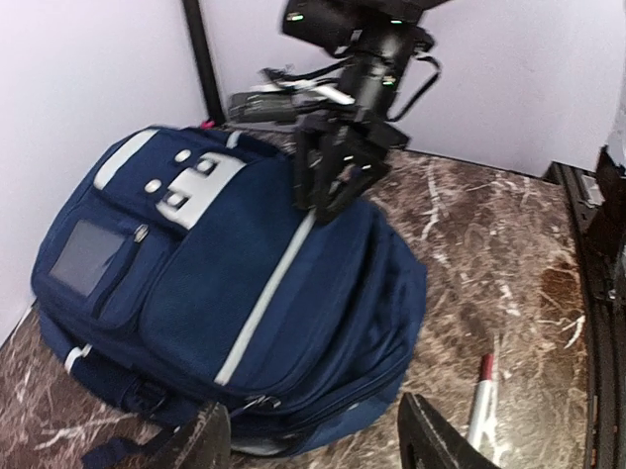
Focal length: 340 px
**Question:** When you look at this photo, can you tell me which of the two, the point at column 294, row 111 or the point at column 464, row 333, is positioned farther away from the camera that took it? Use a full sentence.
**Answer:** Of the point at column 294, row 111 and the point at column 464, row 333, the more distant from the viewpoint is the point at column 464, row 333.

**Question:** Compare the point at column 465, row 268 with the point at column 257, row 378: which one is closer to the camera? Use a full sentence.
**Answer:** Looking at the point at column 465, row 268 and the point at column 257, row 378, the camera sits closer to the point at column 257, row 378.

**Question:** Which sits further from the lens, the point at column 207, row 303 or the point at column 471, row 297? Use a full sentence.
**Answer:** Between the point at column 471, row 297 and the point at column 207, row 303, the one lying at greater depth is the point at column 471, row 297.

**Question:** What distance separates the point at column 396, row 253 from the camera? Use a full sentence.
**Answer:** From the lens, the point at column 396, row 253 is about 31.5 cm away.

**Question:** How much distance lies between the point at column 465, row 268 and the point at column 471, row 297, point to point? Use a full sentence.
**Answer:** Between the point at column 465, row 268 and the point at column 471, row 297, the distance is 4.1 cm.

**Question:** Measure the straight-line distance from the point at column 294, row 111 to the point at column 464, row 333. Use a full sentence.
**Answer:** The vector from the point at column 294, row 111 to the point at column 464, row 333 has a length of 27.1 cm.

